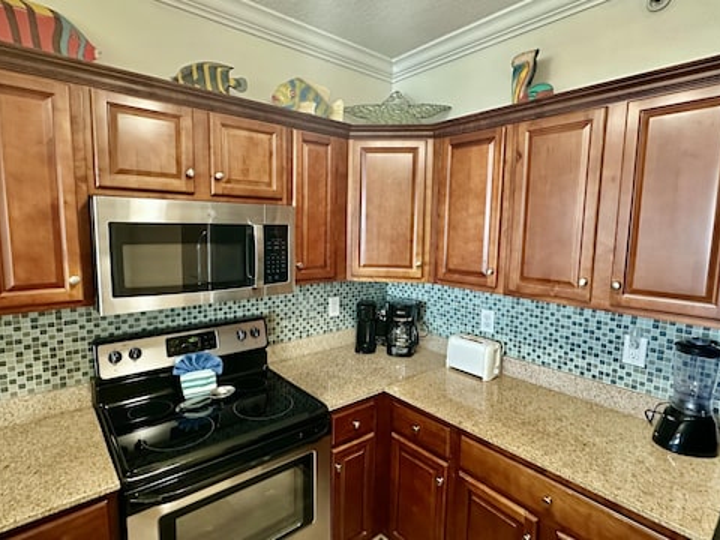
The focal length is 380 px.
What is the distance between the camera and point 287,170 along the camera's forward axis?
180 centimetres

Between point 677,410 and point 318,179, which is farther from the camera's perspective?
point 318,179

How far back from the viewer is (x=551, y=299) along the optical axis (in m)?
1.62

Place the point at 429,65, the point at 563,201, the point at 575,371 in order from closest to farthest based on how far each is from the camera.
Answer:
the point at 563,201, the point at 575,371, the point at 429,65

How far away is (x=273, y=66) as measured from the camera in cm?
210

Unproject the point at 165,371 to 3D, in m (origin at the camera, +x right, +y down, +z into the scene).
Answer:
(-0.90, 0.47, 1.75)

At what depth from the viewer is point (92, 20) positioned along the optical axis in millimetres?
1574

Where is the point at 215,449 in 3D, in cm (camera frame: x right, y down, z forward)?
(-52, 64, 134)

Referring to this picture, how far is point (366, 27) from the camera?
2.14 m

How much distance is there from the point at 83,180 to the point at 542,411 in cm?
203

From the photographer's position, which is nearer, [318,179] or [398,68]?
[318,179]

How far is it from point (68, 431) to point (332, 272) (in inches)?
51.0

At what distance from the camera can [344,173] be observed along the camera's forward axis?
80.1 inches

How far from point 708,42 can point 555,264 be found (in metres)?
1.00

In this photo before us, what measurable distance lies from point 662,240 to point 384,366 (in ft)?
4.63

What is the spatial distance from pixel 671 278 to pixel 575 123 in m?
0.67

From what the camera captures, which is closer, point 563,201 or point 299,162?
point 563,201

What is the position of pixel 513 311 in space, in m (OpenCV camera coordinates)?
(0.83, 0.22, 2.06)

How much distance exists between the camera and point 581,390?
5.91ft

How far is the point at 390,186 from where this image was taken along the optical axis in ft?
6.75

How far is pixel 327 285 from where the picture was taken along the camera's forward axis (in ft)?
7.85

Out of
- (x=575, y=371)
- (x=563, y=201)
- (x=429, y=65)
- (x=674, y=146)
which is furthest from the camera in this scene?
(x=429, y=65)

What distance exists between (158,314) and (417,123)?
1.69 metres
